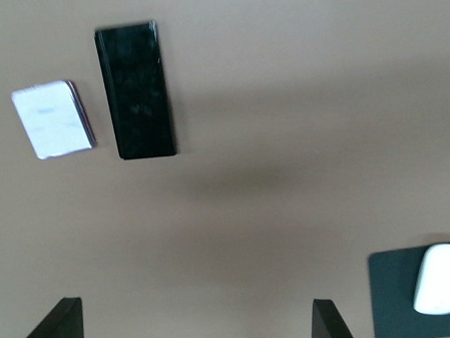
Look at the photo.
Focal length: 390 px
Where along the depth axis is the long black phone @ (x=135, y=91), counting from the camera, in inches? 17.9 inches
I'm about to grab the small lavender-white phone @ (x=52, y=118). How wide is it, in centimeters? 7.7 centimeters
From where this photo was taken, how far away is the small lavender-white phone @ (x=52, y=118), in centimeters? 46.2 centimeters
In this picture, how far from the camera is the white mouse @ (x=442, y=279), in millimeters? 506 millimeters
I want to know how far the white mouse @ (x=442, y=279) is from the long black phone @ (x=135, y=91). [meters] 0.459 meters
